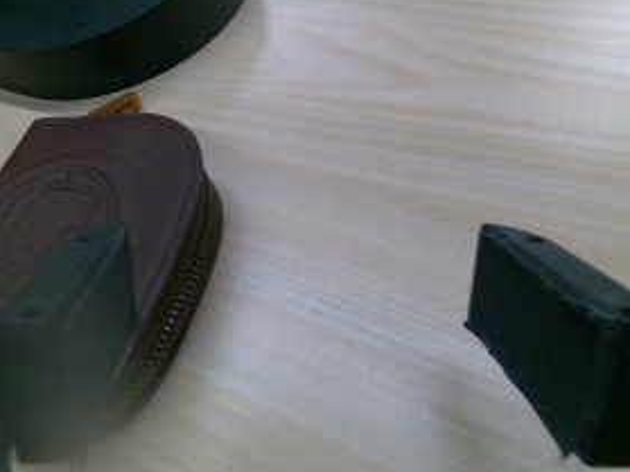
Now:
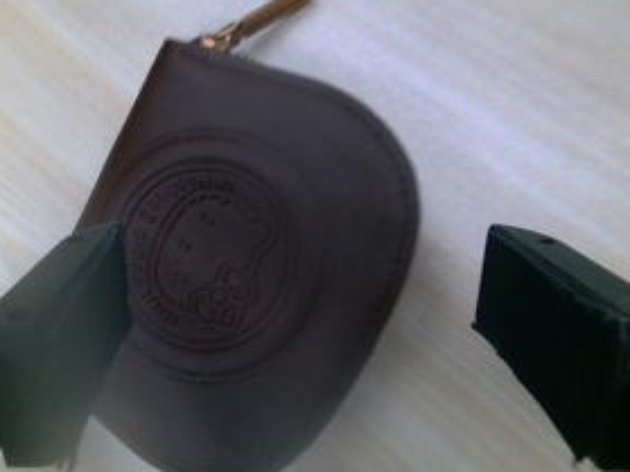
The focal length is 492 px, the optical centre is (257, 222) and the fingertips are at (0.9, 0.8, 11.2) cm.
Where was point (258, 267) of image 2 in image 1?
[87, 222]
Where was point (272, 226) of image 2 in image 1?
[98, 194]
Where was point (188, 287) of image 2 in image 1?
[31, 252]
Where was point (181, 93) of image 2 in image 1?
[41, 142]
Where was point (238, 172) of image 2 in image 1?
[75, 168]
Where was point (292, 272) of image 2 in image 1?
[114, 217]
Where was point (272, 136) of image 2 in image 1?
[100, 145]
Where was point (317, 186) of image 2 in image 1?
[131, 163]
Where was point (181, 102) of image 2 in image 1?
[40, 147]
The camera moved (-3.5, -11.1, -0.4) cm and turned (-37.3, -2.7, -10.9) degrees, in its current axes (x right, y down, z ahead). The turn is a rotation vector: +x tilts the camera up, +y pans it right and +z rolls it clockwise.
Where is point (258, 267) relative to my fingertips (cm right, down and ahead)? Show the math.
Match in image 1: (87, 222)
Lens distortion: small
Corrected for the turn = (87, 222) rotated by (37.3, 2.7, 10.9) degrees = (110, -192)
Parallax in y = -192 - 267 = -459 px
Pixels from centre = -192 - 222 = -414 px
Depth = (focal length * move down - pixels from centre * move ahead) / parallax = (492 * (-11.1) - (-414) * (-0.4)) / (-459) = (-5461.2 - 165.6) / (-459) = -5626.8 / (-459) = 12.3 cm
Right of the camera = (x - centre x) * depth / focal length = (258 - 257) * 12.3 / 492 = 0.0 cm
Down from the camera = (y - centre y) * depth / focal length = (267 - 222) * 12.3 / 492 = 1.1 cm
Offset = (right, down, depth) - fingertips = (0.0, 1.1, 12.3) - (0.9, 0.8, 11.2) = (-0.9, 0.3, 1.1) cm
Would the fingertips close on that exact spot? maybe
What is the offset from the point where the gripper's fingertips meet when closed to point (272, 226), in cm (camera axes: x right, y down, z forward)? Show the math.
Match in image 1: (98, 194)
Lens distortion: small
Corrected for the turn = (98, 194) rotated by (37.3, 2.7, 10.9) degrees = (124, -236)
Parallax in y = -236 - 226 = -462 px
Pixels from centre = -236 - 222 = -458 px
Depth = (focal length * move down - pixels from centre * move ahead) / parallax = (492 * (-11.1) - (-458) * (-0.4)) / (-462) = (-5461.2 - 183.2) / (-462) = -5644.4 / (-462) = 12.2 cm
Right of the camera = (x - centre x) * depth / focal length = (272 - 257) * 12.2 / 492 = 0.4 cm
Down from the camera = (y - centre y) * depth / focal length = (226 - 222) * 12.2 / 492 = 0.1 cm
Offset = (right, down, depth) - fingertips = (0.4, 0.1, 12.2) - (0.9, 0.8, 11.2) = (-0.5, -0.7, 1.0) cm
Would the fingertips close on that exact spot? maybe
